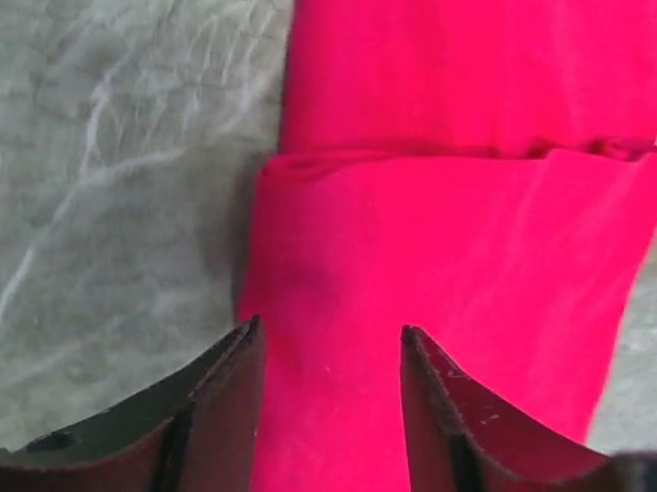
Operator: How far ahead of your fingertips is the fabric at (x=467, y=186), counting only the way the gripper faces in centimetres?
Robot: 8.6 centimeters
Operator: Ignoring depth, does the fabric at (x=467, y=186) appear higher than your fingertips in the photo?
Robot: yes
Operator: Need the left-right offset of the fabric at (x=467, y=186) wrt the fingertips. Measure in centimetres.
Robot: 4.7 centimeters to the right
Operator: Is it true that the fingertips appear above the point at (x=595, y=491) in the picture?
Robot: yes
